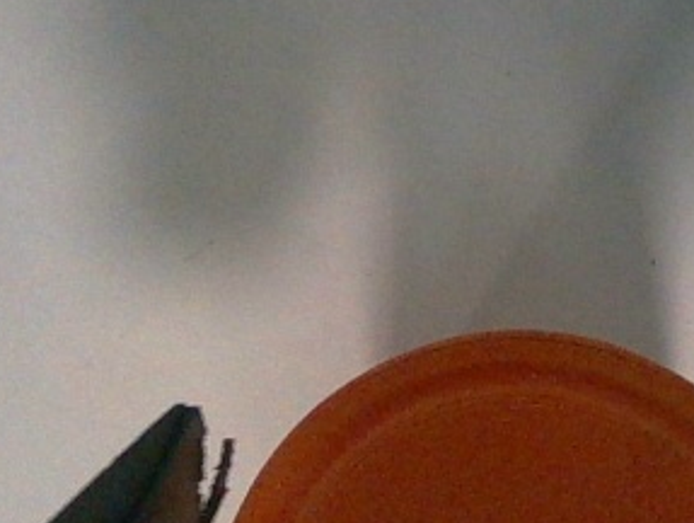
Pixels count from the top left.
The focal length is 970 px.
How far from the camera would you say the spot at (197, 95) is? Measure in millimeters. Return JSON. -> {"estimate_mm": 166}
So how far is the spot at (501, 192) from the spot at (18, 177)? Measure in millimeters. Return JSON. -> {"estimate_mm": 82}
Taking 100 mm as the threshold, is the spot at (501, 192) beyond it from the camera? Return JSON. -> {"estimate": true}
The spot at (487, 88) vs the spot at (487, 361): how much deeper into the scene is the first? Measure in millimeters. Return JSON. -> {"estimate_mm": 85}
